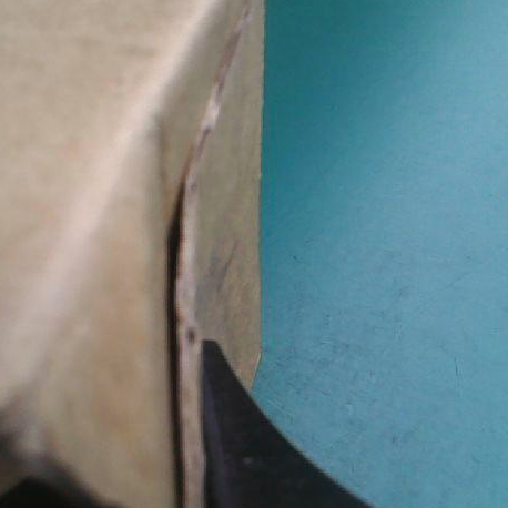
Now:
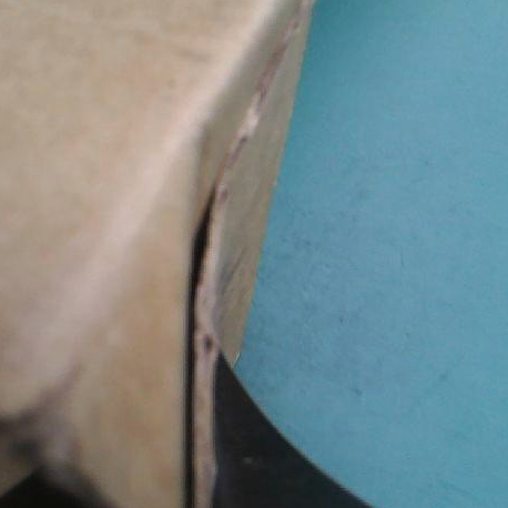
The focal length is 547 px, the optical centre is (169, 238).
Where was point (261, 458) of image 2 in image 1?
on the gripper
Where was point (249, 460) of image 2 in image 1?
on the gripper
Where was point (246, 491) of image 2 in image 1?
on the gripper
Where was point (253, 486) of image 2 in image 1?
on the gripper
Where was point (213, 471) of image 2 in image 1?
on the gripper
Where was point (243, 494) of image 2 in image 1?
on the gripper
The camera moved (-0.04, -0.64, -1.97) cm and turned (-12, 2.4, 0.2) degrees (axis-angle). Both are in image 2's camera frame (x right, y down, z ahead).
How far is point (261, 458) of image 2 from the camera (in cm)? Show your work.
In image 1: it moves with the camera, so can't triangulate
Depth by eye ~ 7.6 cm
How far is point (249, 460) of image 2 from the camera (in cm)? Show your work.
In image 1: it moves with the camera, so can't triangulate
Depth by eye ~ 7.5 cm
